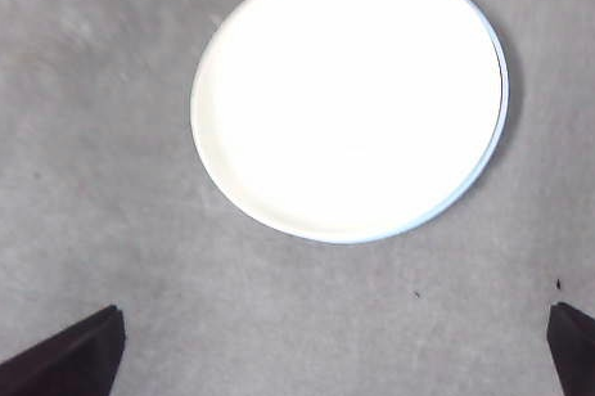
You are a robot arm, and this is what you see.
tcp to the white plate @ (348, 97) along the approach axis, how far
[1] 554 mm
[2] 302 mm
2
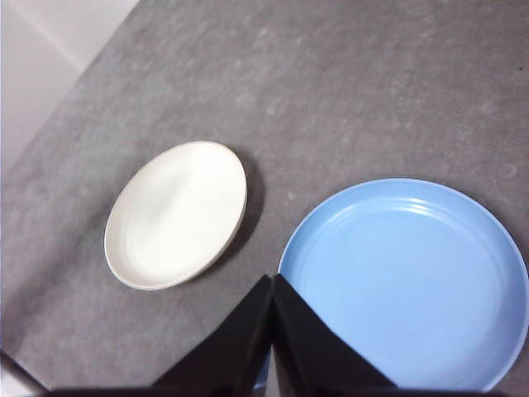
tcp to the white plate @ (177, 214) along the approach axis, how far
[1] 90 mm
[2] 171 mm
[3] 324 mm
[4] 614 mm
3
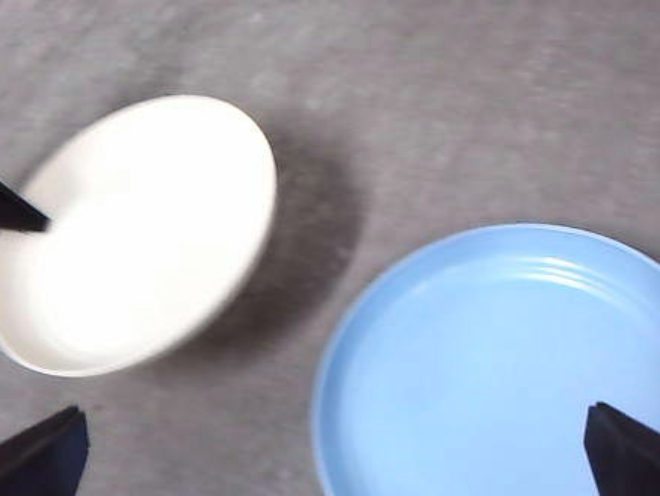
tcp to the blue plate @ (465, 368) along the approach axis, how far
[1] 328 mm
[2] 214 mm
2
